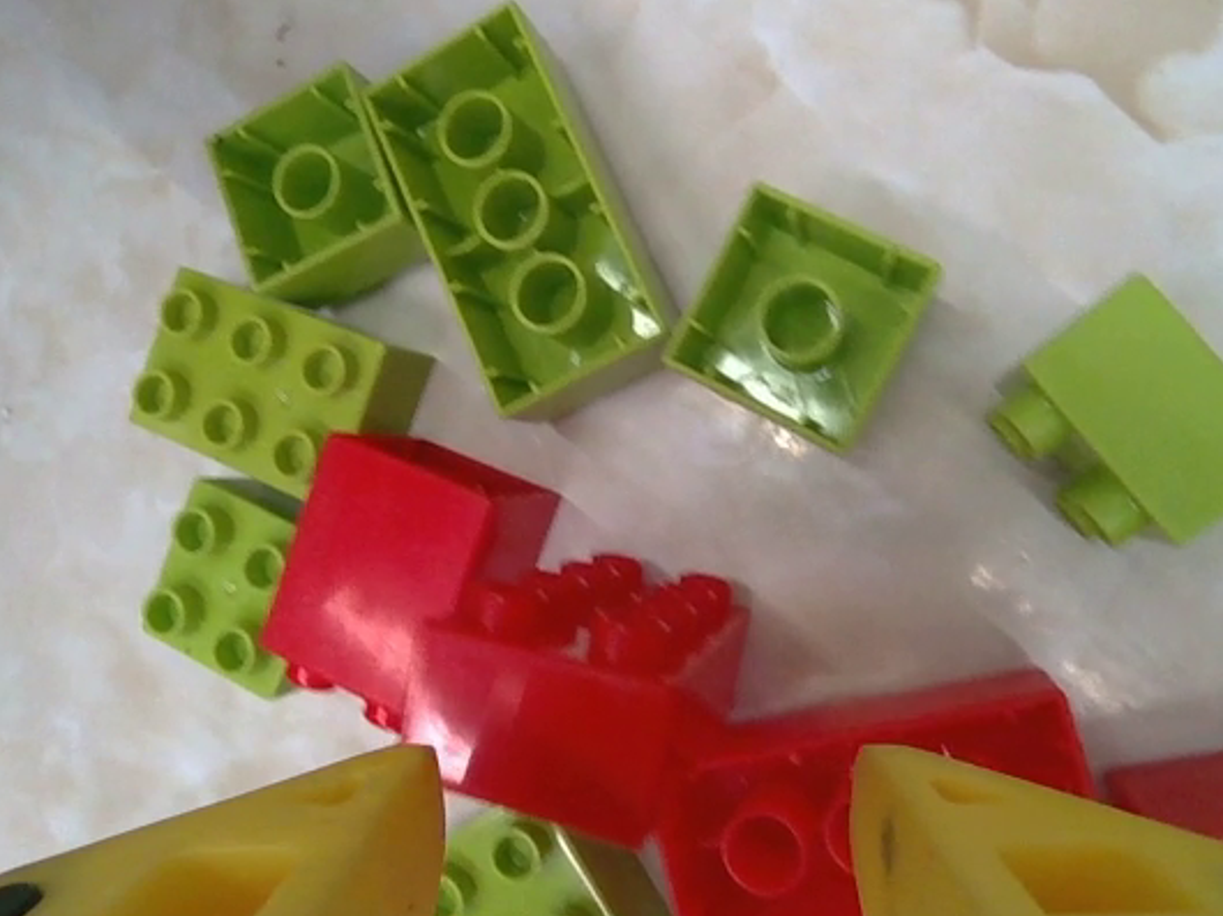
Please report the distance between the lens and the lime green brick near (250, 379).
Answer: Roughly 16.6 cm from the viewpoint.
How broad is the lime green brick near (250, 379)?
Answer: Around 3.2 cm across.
